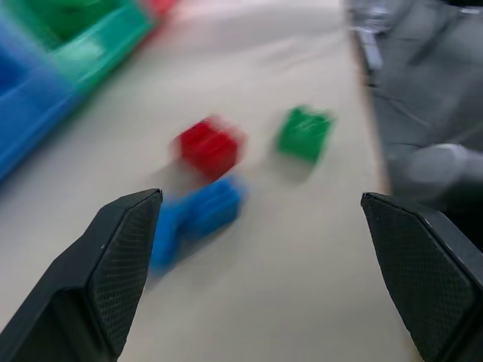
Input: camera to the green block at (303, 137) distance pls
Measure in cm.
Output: about 19.9 centimetres
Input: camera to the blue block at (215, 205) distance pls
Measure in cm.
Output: about 15.8 centimetres
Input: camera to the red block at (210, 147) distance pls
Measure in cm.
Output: about 18.6 centimetres
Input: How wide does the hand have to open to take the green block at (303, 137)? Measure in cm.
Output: about 2.9 centimetres
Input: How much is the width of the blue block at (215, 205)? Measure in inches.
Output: about 1.4 inches
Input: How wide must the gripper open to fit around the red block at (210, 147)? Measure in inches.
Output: about 1.5 inches
